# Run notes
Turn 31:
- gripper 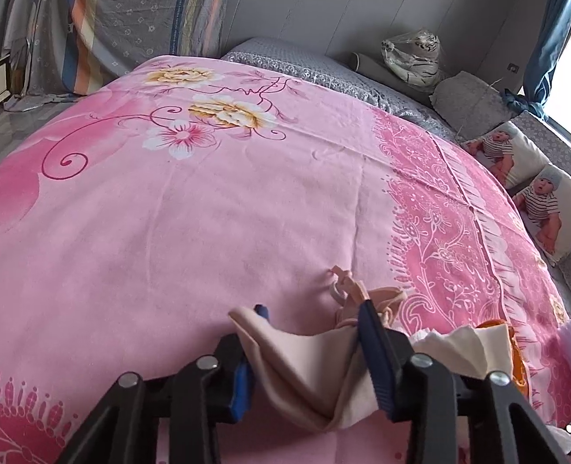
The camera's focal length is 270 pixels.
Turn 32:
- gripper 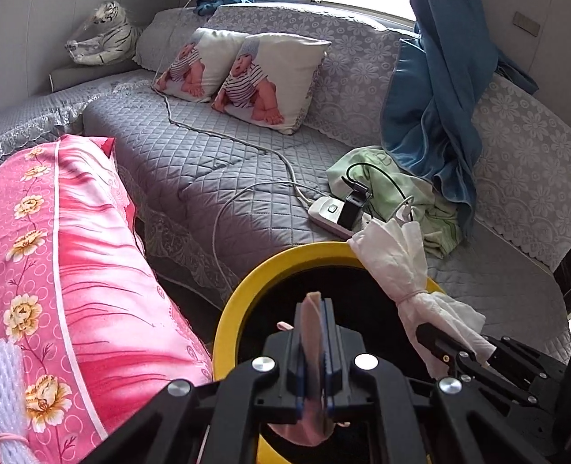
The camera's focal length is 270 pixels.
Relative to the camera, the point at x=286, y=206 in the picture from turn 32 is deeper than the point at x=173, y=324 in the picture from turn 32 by 268 mm.
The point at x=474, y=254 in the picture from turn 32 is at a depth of 539 mm.
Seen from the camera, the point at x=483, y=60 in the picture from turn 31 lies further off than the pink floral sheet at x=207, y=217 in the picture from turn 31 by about 1481 mm.
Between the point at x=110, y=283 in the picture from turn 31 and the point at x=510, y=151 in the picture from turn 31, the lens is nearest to the point at x=110, y=283 in the picture from turn 31.
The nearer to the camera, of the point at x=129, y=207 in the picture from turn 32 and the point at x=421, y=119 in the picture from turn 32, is the point at x=129, y=207 in the picture from turn 32.
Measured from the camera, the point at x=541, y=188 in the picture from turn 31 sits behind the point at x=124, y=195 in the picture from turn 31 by 616 mm.
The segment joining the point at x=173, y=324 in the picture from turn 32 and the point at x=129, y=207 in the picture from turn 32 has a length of 290 mm.
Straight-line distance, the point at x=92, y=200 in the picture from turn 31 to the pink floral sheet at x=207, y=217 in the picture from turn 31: 83 mm.
